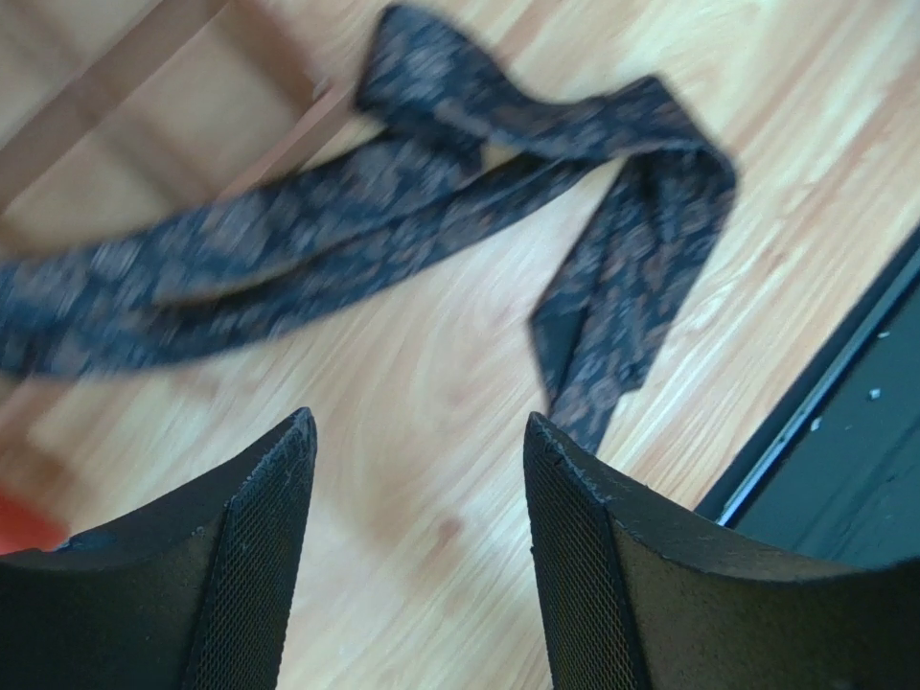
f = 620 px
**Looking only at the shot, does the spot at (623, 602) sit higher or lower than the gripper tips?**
lower

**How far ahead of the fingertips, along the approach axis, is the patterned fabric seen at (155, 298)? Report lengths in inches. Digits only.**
6

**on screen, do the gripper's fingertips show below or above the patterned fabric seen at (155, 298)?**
below

